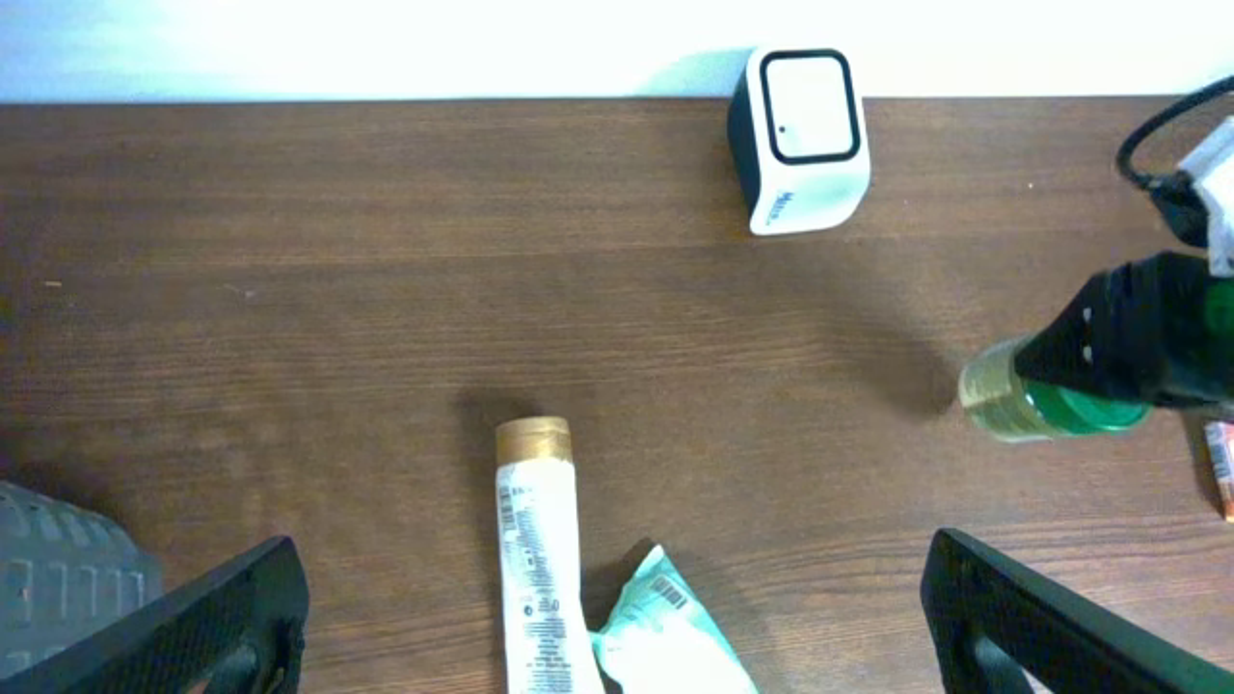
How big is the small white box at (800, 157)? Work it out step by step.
Real size ≈ 13.7 cm
Opposite edges: (785, 49), (811, 231)
Size in the image = √((811 − 785)² + (231 − 49)²) = 184 px
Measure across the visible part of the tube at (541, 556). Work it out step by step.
Real size ≈ 4.8 cm
Opposite edges: (499, 559), (578, 554)
Size in the image = √((578 − 499)² + (559 − 554)²) = 79 px
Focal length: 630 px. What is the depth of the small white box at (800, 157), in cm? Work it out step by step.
Distance = focal length × real size / size in the image = 630 × 13.7 / 184 = 46.9 cm
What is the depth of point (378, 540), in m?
0.39
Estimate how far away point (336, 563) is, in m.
0.39
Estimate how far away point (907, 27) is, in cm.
50.7
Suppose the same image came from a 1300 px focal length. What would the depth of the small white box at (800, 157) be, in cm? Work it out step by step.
Distance = focal length × real size / size in the image = 1300 × 13.7 / 184 = 96.8 cm
